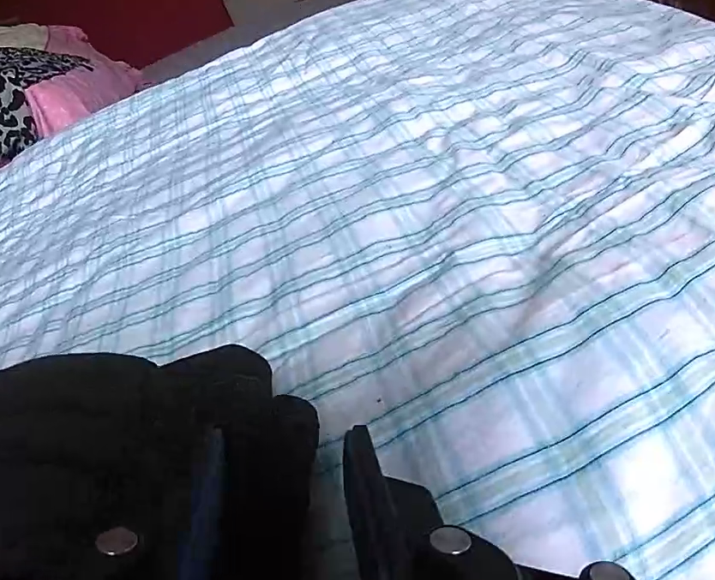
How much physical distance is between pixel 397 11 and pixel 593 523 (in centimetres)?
62.1

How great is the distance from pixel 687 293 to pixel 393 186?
17.6cm

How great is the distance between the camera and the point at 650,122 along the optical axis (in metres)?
0.25

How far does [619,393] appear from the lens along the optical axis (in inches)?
5.15

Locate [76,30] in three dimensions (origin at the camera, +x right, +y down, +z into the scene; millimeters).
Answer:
(-1258, -1239, 1988)

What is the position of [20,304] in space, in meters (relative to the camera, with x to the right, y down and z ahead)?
(-0.253, 0.009, 0.340)

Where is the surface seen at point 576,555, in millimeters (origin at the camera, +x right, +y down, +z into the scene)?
(52, 59, 102)

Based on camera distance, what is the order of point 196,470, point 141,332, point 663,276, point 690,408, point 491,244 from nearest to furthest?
point 196,470 → point 690,408 → point 663,276 → point 491,244 → point 141,332

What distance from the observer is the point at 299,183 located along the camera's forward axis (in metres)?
0.33

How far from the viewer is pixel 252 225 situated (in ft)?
1.01

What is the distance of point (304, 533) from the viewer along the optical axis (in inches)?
5.00

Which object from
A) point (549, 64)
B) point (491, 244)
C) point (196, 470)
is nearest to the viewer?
point (196, 470)

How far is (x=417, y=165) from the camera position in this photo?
0.983 ft

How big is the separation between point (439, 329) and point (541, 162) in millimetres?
133

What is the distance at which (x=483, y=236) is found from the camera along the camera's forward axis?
227mm

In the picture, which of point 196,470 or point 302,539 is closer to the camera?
point 196,470

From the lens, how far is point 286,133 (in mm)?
405

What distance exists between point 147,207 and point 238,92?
21.5cm

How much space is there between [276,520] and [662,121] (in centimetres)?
27.5

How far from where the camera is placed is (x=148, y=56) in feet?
9.97

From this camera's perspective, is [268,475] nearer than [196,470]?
No

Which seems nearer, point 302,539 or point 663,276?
point 302,539

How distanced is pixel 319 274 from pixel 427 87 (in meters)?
0.23
